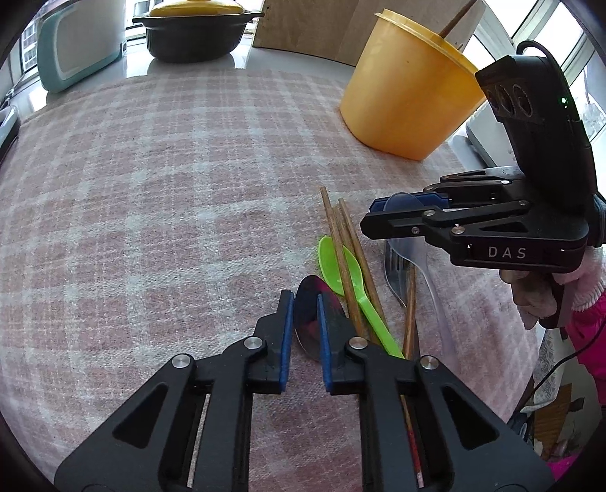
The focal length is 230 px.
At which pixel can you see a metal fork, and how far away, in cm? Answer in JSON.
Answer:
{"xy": [396, 268], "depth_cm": 16.3}

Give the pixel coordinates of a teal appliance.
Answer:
(79, 41)

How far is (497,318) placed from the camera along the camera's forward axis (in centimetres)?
18.1

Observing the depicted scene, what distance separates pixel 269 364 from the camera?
69 mm

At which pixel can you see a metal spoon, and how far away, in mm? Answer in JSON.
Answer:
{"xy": [309, 314], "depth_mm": 122}

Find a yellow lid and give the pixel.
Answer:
[197,8]

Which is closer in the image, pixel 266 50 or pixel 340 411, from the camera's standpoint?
pixel 340 411

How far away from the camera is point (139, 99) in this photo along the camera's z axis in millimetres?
161

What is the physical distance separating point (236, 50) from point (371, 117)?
10.69 inches

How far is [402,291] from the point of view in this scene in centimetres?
15.6

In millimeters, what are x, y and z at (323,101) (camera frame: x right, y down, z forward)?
(24, -166, 247)

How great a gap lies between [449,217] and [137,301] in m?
0.173

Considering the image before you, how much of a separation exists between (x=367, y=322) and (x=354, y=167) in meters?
0.136

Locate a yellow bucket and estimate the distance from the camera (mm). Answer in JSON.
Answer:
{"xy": [409, 90], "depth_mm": 158}

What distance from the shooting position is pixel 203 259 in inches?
4.79

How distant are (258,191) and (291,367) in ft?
0.368

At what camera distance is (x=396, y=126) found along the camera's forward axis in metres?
0.198

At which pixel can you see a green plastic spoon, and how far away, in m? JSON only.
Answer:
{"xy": [353, 274], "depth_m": 0.145}

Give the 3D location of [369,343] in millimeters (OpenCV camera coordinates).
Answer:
(24, 37, 76)

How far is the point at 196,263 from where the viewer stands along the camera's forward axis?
0.119 meters

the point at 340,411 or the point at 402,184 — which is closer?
the point at 340,411

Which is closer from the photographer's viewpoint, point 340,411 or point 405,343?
point 340,411

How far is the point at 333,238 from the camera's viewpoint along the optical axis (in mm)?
154
